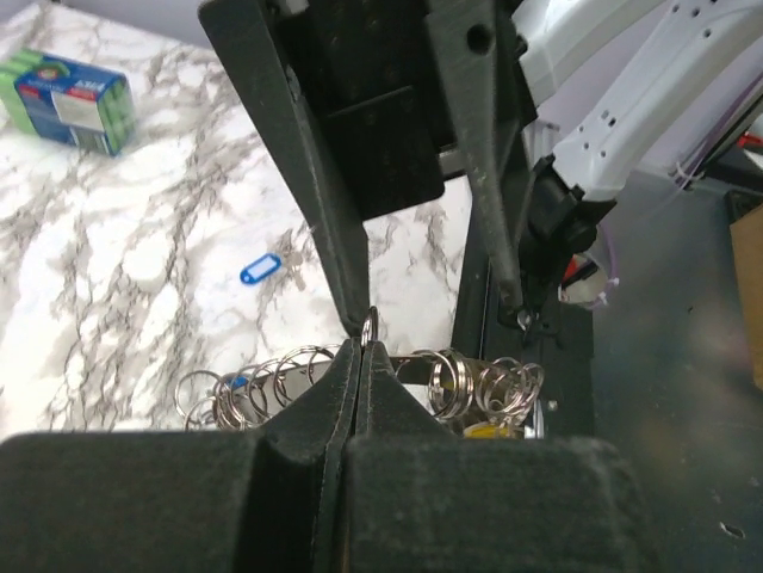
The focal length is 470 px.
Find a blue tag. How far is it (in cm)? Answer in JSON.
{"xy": [266, 265], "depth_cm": 50.9}
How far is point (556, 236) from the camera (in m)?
0.482
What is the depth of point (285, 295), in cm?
49.6
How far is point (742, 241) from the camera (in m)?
0.640
